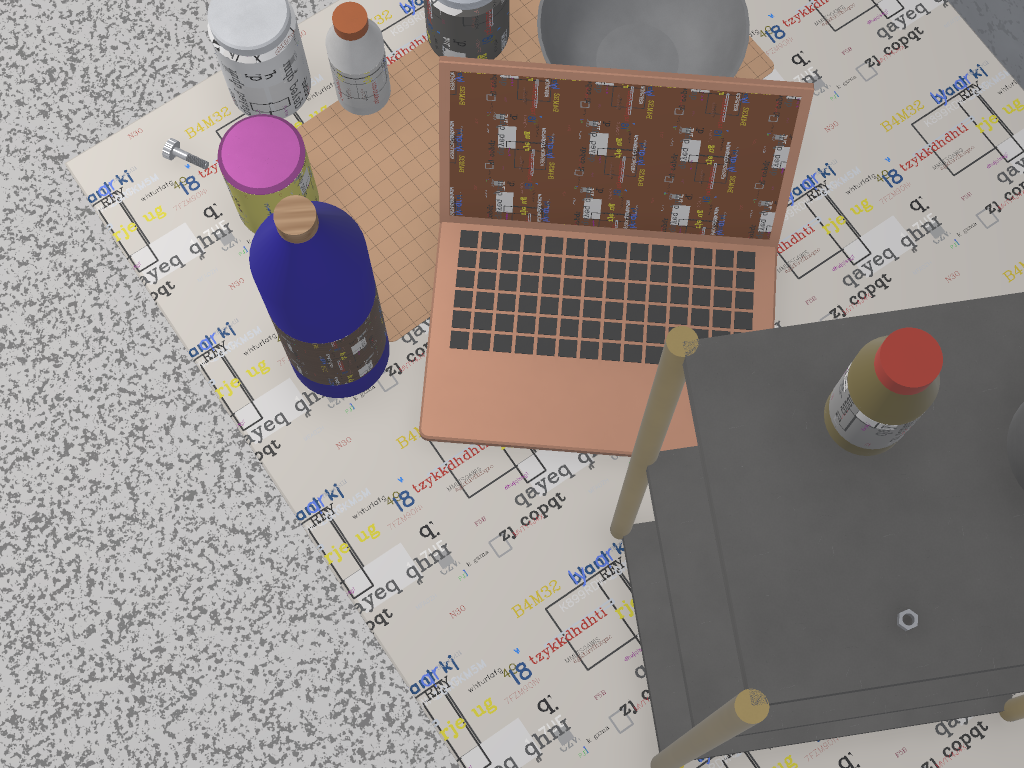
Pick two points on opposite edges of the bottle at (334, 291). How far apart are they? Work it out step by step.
True size ≈ 8.4 cm
Edge pixels: (269, 313), (374, 278)
Size in the image = √((374 − 269)² + (313 − 278)²) = 111 px
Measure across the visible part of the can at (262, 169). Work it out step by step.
True size ≈ 7.2 cm
Edge pixels: (227, 185), (306, 151)
Size in the image = √((306 − 227)² + (185 − 151)²) = 86 px
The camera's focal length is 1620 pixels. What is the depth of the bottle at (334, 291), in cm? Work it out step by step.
Distance = focal length × true size ÷ size in the image = 1620 × 8.4 ÷ 111 = 122.6 cm
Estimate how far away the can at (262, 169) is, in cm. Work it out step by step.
Distance = focal length × true size ÷ size in the image = 1620 × 7.2 ÷ 86 = 135.6 cm
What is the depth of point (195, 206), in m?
1.469
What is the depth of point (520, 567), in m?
1.376
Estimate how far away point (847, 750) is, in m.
1.333
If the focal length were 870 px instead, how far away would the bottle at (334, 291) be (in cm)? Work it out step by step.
Distance = focal length × true size ÷ size in the image = 870 × 8.4 ÷ 111 = 65.8 cm
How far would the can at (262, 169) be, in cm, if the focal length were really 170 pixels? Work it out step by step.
Distance = focal length × true size ÷ size in the image = 170 × 7.2 ÷ 86 = 14.2 cm
